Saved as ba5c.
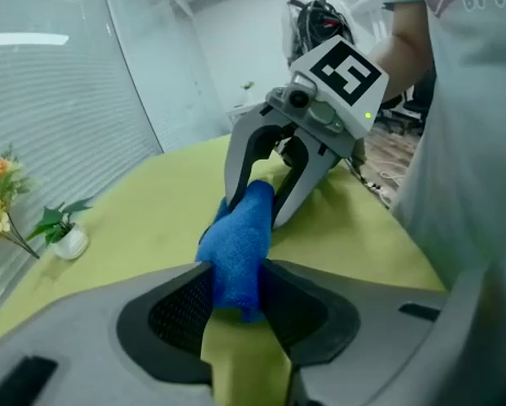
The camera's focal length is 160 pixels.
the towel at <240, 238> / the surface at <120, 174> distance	60 cm.
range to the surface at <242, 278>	10 cm.
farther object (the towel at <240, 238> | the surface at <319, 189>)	The surface at <319, 189>.
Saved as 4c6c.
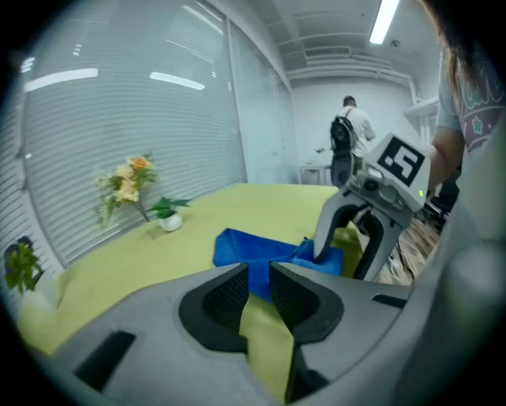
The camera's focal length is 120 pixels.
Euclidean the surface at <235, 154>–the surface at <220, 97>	38 cm.
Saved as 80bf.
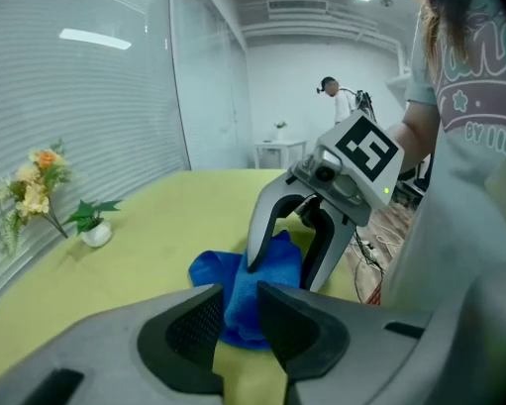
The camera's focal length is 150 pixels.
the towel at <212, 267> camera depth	17 cm.
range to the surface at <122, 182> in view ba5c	42 cm.
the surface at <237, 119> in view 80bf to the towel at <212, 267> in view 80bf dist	195 cm.
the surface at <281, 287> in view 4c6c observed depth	8 cm.
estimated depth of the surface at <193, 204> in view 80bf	35 cm.
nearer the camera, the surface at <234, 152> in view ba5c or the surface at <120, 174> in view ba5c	The surface at <234, 152> in view ba5c.
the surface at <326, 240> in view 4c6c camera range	14 cm.
